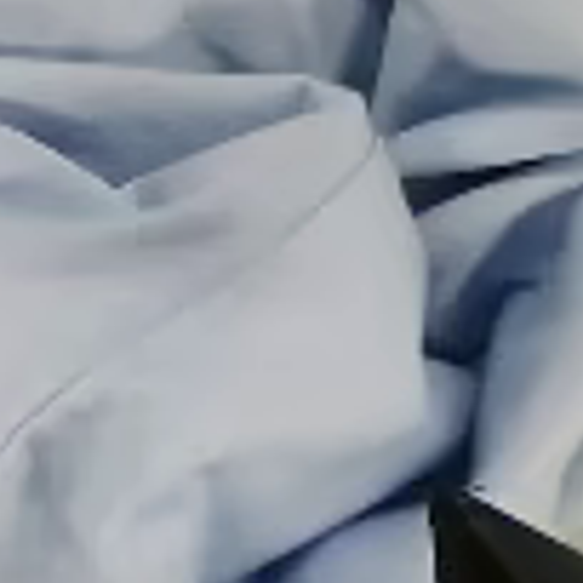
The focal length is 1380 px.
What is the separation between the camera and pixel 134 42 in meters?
0.250

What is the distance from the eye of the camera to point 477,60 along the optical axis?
259 mm

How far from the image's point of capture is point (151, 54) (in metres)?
0.250

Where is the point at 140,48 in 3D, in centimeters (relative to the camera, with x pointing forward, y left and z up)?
(25.0, 2.8, 4.4)

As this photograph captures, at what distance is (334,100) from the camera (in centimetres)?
25.0

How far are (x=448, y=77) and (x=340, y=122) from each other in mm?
26

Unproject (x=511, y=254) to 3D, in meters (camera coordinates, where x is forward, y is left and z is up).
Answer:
(0.264, -0.041, 0.007)

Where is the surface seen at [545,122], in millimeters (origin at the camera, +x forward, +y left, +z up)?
(258, -47, 31)

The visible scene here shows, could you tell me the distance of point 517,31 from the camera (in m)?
0.257

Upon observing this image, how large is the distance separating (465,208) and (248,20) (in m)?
0.053

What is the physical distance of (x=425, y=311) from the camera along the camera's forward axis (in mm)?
261

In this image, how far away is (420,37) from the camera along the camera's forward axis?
0.257 m

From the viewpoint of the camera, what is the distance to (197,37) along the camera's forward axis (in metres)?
0.251

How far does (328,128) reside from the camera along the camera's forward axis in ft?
0.809

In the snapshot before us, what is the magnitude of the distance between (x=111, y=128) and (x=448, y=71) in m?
0.064

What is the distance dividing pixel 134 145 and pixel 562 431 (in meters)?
0.097

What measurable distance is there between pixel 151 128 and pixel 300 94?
0.028 metres
